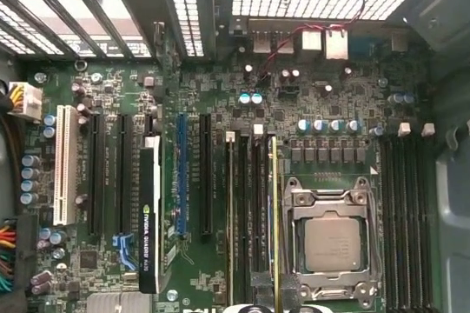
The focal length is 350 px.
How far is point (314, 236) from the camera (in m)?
0.261
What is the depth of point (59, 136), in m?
0.245
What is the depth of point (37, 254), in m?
0.249
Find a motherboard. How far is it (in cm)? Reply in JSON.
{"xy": [160, 161], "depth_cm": 19.6}
